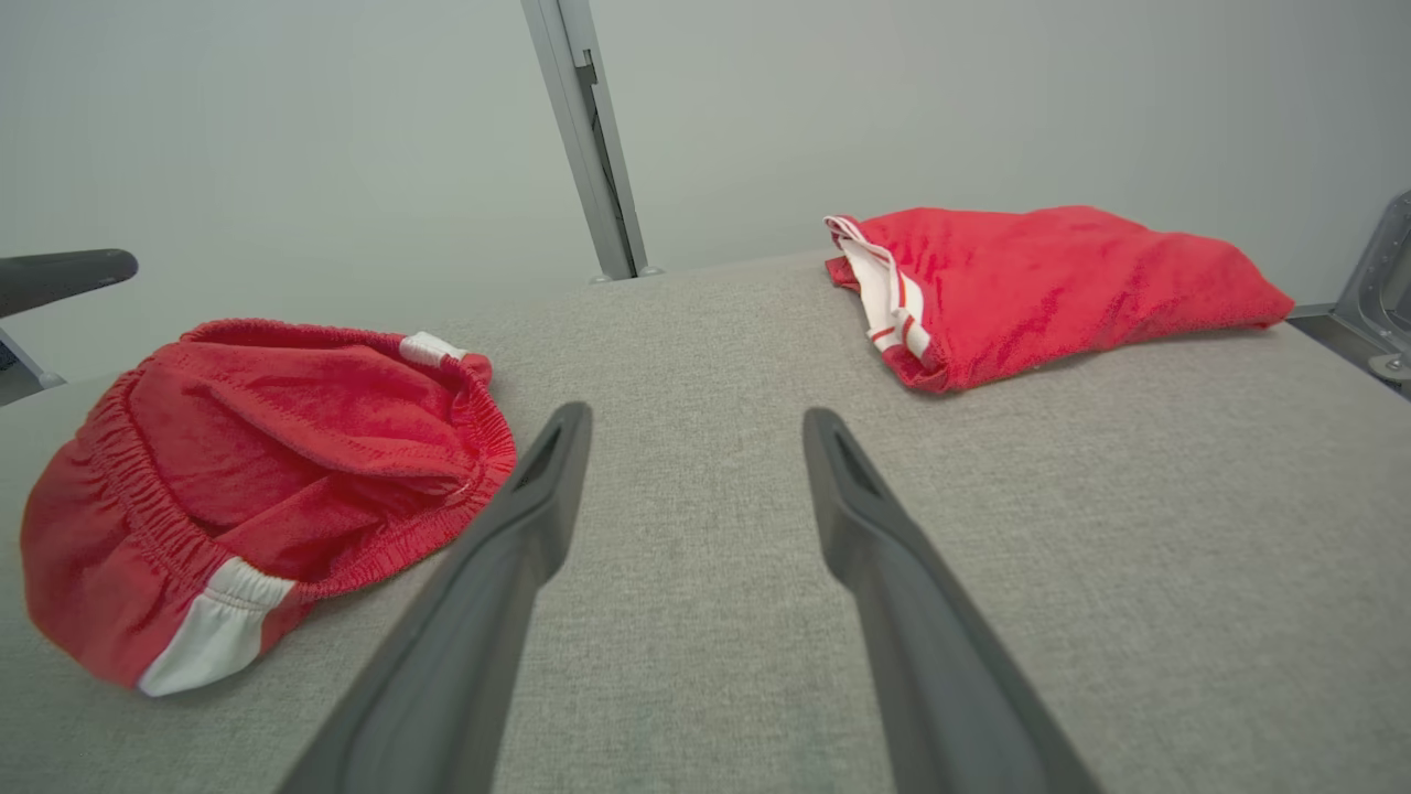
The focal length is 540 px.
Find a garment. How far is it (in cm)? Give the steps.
Location: (287, 459)
Edge pixels: (170, 344), (325, 596)
Size in the image = √((325 - 170)² + (596 - 344)²) = 296 px
True size ≈ 10.6 cm
Depth = focal length · true size / size in the image = 540 · 10.6 / 296 = 19.3 cm
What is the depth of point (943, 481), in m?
0.214
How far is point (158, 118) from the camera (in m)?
0.604
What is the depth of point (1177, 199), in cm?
63.8
